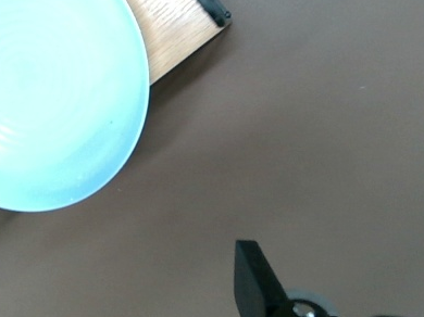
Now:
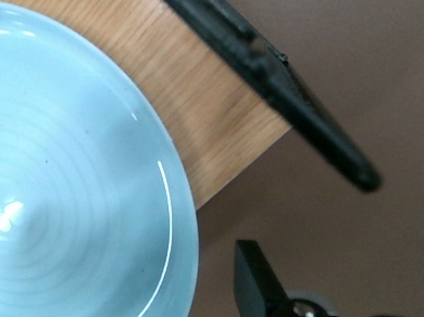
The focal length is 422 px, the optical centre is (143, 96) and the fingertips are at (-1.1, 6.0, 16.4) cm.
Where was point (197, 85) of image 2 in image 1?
[160, 5]
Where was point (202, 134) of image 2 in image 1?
[159, 35]
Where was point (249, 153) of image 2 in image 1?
[186, 50]
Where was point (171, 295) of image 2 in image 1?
[128, 135]
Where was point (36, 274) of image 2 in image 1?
[40, 120]
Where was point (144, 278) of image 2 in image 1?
[112, 127]
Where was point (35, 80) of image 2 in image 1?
out of view
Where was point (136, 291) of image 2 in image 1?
[106, 135]
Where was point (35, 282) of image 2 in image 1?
[38, 126]
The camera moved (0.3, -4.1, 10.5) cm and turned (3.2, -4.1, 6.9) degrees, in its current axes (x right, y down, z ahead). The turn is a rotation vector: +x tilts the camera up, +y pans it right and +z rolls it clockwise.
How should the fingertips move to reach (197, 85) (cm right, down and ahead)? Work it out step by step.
Same point in image 1: (160, 5)
Lens distortion: small
Corrected for the turn = (160, 5) rotated by (-3.2, 4.1, -6.9) degrees = (180, 26)
Parallax in y = 26 - 85 = -59 px
Pixels from centre = 26 - 96 = -70 px
Depth = (focal length * move down - pixels from centre * move ahead) / parallax = (422 * (-4.1) - (-70) * 10.5) / (-59) = (-1730.2 - (-735)) / (-59) = -995.2 / (-59) = 16.9 cm
Right of the camera = (x - centre x) * depth / focal length = (197 - 143) * 16.9 / 422 = 2.2 cm
Down from the camera = (y - centre y) * depth / focal length = (85 - 96) * 16.9 / 422 = -0.4 cm
From the fingertips = (right, down, depth) - fingertips = (2.2, -0.4, 16.9) - (-1.1, 6.0, 16.4) = (3.3, -6.4, 0.5) cm
Between the fingers? no
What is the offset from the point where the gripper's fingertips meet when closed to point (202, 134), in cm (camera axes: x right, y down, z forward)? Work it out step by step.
Same point in image 1: (159, 35)
Lens distortion: small
Corrected for the turn = (159, 35) rotated by (-3.2, 4.1, -6.9) degrees = (183, 55)
Parallax in y = 55 - 134 = -79 px
Pixels from centre = 55 - 96 = -41 px
Depth = (focal length * move down - pixels from centre * move ahead) / parallax = (422 * (-4.1) - (-41) * 10.5) / (-79) = (-1730.2 - (-430.5)) / (-79) = -1299.7 / (-79) = 16.5 cm
Right of the camera = (x - centre x) * depth / focal length = (202 - 143) * 16.5 / 422 = 2.3 cm
Down from the camera = (y - centre y) * depth / focal length = (134 - 96) * 16.5 / 422 = 1.5 cm
From the fingertips = (right, down, depth) - fingertips = (2.3, 1.5, 16.5) - (-1.1, 6.0, 16.4) = (3.4, -4.5, 0.1) cm
Between the fingers? no
